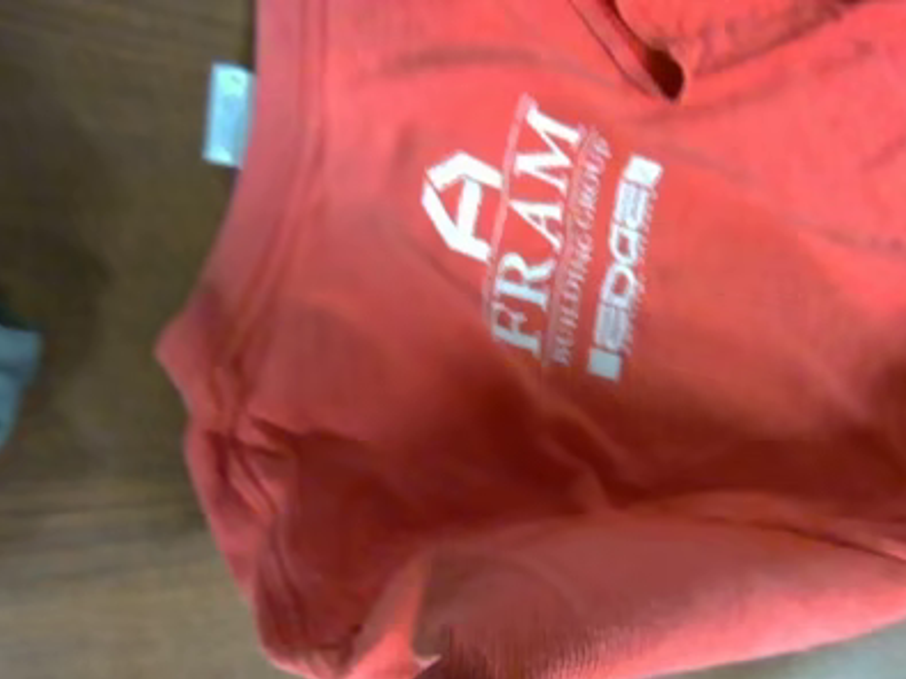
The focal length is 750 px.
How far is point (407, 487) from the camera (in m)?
0.276
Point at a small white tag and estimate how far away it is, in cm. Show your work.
Pixel: (232, 81)
Opposite edges: (223, 163), (234, 65)
Span in the image = sqrt((234 - 223)**2 + (163 - 65)**2) = 99 px
True span ~ 3.4 cm
Distance from the camera = focal length * true span / span in the image = 750 * 3.4 / 99 = 25.8 cm
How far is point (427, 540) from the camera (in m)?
0.271
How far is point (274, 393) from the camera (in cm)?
25.7
